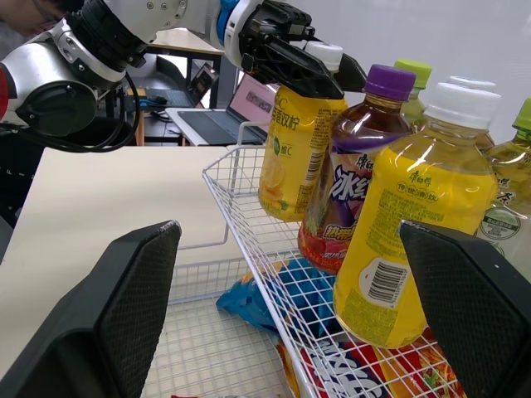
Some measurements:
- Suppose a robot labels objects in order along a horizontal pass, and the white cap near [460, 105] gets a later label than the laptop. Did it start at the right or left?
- Left
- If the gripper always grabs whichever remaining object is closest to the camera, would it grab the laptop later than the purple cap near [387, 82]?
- Yes
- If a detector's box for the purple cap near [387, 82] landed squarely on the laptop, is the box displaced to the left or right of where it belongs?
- Left
